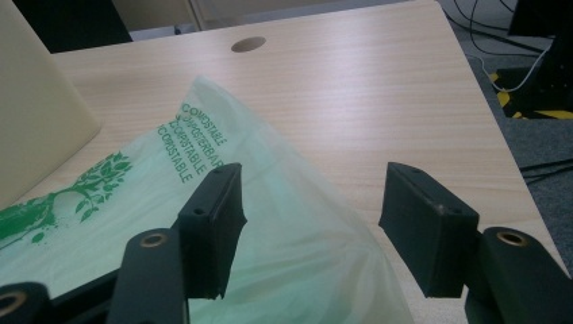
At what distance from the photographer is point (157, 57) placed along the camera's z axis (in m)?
0.448

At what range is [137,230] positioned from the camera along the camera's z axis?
0.650 ft

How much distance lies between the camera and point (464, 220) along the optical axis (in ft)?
0.227

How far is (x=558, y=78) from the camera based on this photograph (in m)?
1.089

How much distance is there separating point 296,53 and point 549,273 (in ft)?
1.118

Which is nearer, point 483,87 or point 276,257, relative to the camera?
point 276,257

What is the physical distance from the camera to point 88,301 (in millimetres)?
61

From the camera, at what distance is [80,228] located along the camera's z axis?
20.9 cm

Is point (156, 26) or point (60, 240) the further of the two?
point (156, 26)

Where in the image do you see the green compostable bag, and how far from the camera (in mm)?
(277,226), 180 mm

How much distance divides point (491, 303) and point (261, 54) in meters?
0.361

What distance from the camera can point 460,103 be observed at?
228 millimetres

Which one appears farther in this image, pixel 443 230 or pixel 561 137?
pixel 561 137

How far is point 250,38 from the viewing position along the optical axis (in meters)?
0.426

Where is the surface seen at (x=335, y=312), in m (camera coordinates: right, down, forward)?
(0.024, 0.071, 0.138)

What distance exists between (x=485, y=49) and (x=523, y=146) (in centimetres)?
65.8

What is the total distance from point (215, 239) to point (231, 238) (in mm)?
16

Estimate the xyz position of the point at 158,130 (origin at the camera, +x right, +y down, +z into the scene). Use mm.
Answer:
(-119, -30, 273)
